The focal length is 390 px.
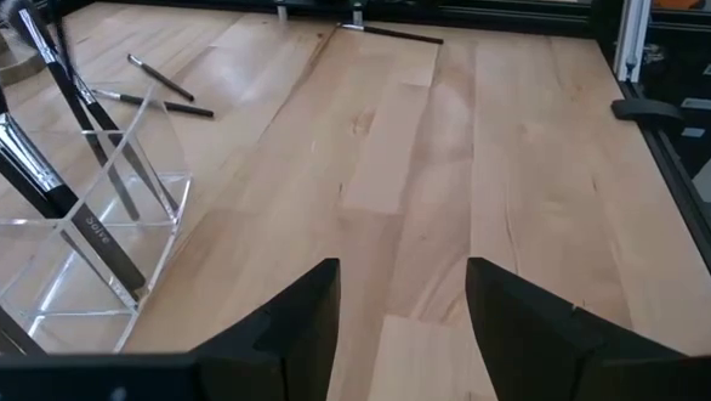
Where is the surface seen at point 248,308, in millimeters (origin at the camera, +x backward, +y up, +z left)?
(-229, -62, 62)

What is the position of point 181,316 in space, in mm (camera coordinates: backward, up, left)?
(-227, -67, 100)

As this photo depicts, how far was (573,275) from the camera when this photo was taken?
0.779ft

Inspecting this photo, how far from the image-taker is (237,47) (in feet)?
1.588

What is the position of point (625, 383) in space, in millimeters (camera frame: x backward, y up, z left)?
(-47, -23, -34)

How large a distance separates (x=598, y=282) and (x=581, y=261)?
0.054ft

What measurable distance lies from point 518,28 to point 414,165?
31.3 cm

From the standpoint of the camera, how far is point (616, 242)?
0.255 m

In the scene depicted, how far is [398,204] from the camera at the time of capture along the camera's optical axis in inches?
11.25

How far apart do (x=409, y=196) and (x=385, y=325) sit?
4.17 inches

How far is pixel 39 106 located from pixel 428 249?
0.403m

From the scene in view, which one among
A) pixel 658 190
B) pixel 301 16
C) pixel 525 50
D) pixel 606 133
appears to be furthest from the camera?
pixel 301 16

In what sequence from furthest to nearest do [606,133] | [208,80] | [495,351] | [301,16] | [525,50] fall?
[301,16] → [525,50] → [208,80] → [606,133] → [495,351]

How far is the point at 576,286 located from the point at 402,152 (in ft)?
0.541

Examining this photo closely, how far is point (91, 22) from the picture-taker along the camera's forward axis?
0.550 metres

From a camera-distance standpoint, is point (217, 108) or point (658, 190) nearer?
point (658, 190)

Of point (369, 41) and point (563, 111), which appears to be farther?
point (369, 41)

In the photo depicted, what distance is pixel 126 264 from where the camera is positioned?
23.6cm

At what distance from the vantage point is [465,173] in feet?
1.016

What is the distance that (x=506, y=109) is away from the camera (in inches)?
14.74

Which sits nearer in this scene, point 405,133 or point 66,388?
point 66,388

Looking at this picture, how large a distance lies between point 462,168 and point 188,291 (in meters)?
0.216

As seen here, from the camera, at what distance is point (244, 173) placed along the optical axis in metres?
0.316
